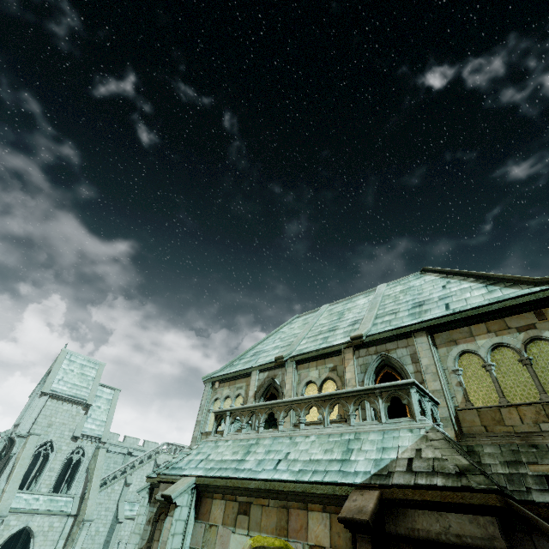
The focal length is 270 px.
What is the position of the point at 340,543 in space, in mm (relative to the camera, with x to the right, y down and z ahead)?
(1515, 6207, 6336)

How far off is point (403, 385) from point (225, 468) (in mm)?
6648

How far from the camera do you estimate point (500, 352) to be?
18875 millimetres

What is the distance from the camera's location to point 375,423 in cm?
806

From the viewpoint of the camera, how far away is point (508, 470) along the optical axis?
691 centimetres

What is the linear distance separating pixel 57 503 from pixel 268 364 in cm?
3068

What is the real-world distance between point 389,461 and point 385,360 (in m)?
5.13

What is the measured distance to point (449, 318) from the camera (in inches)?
404

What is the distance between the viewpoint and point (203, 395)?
17891 millimetres

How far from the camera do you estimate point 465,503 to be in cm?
514

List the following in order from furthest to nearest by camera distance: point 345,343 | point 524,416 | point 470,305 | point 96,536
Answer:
point 96,536, point 345,343, point 470,305, point 524,416

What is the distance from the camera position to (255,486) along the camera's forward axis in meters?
8.15

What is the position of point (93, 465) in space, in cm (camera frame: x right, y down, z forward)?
(-1985, 2098, 3017)

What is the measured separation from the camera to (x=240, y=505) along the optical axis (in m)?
8.50

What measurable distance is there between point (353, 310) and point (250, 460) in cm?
1005

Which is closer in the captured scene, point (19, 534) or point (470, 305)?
point (470, 305)

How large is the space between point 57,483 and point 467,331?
4732 cm

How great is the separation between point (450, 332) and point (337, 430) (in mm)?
5600

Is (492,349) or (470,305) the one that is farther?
(470,305)

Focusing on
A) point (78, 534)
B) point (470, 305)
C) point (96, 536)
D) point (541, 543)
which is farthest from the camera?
point (96, 536)

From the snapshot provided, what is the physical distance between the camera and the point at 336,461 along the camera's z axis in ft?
24.3

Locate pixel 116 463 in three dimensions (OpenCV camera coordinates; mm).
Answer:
(-20522, 24526, 35594)

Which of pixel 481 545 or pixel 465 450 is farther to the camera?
pixel 465 450
